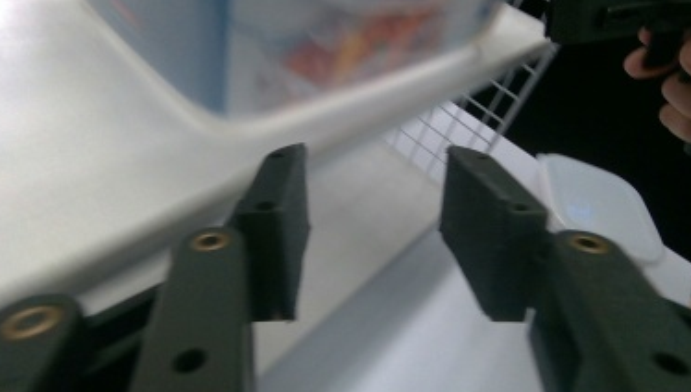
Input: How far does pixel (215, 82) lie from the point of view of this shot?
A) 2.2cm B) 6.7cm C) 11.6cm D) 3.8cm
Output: C
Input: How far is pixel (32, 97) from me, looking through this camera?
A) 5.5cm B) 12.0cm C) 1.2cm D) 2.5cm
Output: B
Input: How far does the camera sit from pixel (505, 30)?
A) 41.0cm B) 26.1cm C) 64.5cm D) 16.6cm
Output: B
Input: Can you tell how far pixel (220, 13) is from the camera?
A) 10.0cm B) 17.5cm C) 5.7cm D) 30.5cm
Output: A
